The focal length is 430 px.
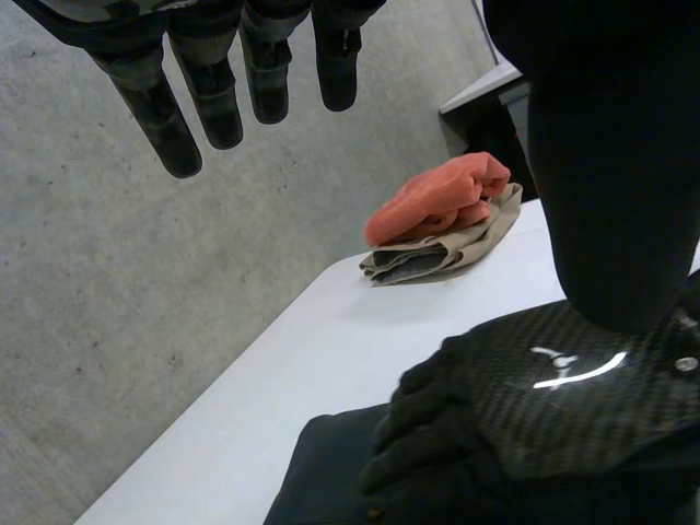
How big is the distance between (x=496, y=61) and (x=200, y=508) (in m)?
2.608

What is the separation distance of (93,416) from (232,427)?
0.204 metres

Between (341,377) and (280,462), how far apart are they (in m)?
0.124

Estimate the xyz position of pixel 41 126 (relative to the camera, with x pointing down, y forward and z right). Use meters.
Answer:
(-0.201, 0.610, -0.445)

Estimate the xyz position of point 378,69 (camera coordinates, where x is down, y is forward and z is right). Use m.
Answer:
(-0.652, 1.416, 0.092)

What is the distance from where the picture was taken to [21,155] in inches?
22.99

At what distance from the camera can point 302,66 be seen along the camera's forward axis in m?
1.103

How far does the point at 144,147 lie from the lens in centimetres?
72.5

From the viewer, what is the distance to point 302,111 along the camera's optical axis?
1.067m

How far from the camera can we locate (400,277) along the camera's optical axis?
2.222ft

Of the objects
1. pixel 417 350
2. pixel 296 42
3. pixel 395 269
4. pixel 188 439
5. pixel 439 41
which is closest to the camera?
pixel 417 350

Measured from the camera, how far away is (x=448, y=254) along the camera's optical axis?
0.587m

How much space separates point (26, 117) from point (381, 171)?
888 mm

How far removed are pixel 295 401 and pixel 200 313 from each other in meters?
0.301

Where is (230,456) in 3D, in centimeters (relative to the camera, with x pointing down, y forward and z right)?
(21.9, 49.1, -13.9)

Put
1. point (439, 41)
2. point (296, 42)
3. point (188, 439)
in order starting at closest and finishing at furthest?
point (188, 439)
point (296, 42)
point (439, 41)

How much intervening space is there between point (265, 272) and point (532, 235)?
50.8 centimetres

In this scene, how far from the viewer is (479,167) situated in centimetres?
63.3

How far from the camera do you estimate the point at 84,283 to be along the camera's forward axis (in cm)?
61.1

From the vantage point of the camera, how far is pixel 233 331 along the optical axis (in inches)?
30.86

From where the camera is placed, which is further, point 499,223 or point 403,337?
point 499,223

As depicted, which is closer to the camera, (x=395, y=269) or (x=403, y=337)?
(x=403, y=337)

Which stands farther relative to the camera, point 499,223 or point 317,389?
point 499,223
